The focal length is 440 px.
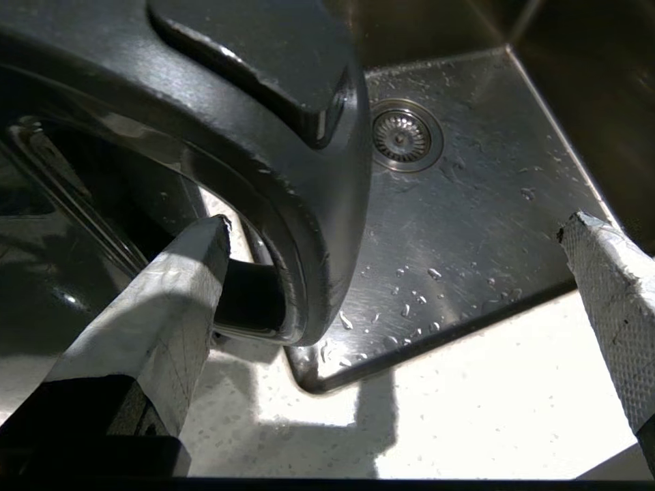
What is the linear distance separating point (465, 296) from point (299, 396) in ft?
1.115

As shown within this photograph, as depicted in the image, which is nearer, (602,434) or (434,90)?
(602,434)

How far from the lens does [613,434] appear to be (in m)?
0.274

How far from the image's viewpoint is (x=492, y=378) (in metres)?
0.272

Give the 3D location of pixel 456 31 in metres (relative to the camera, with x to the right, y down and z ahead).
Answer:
(0.183, -0.301, 0.613)

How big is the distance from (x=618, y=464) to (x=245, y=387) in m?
0.240

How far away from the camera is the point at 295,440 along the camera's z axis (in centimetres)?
24.3

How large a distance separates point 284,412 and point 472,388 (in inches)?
4.57

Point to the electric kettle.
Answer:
(207, 115)

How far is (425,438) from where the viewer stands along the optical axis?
25.4 cm

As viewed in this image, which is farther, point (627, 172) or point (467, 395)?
point (627, 172)

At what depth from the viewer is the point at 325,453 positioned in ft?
0.797

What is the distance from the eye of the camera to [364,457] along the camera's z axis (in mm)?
245

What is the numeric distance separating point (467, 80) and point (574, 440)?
0.523 meters

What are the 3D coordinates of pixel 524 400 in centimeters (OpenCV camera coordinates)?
(12.6, 9.9, 27.2)

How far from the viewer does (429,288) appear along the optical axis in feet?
1.757

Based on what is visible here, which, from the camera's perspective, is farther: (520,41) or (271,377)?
(520,41)

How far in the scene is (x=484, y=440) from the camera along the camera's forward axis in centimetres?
26.0
